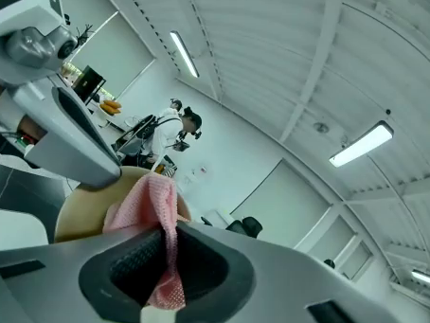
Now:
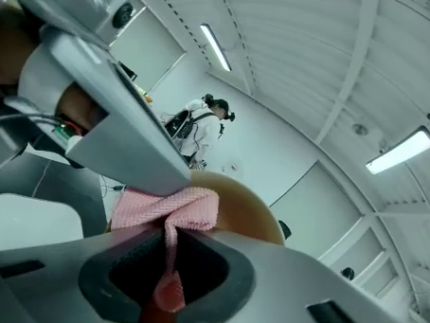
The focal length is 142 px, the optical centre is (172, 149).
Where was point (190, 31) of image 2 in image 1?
[161, 38]
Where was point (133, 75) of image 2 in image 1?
[101, 80]
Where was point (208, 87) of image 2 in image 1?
[177, 92]
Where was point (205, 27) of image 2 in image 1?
[174, 35]
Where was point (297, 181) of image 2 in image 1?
[265, 179]
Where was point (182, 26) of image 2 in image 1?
[152, 33]
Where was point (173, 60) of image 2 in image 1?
[143, 65]
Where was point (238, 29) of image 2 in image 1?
[206, 37]
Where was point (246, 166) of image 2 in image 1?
[215, 167]
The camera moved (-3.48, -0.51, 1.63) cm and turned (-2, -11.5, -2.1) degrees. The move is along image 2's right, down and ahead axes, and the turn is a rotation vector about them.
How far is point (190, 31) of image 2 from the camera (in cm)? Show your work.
Match in image 1: (161, 38)
Lens distortion: too large to triangulate
Depth by eye: about 318.3 cm
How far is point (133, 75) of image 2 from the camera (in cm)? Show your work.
Match in image 1: (101, 80)
Lens distortion: too large to triangulate
Depth by eye: about 324.6 cm
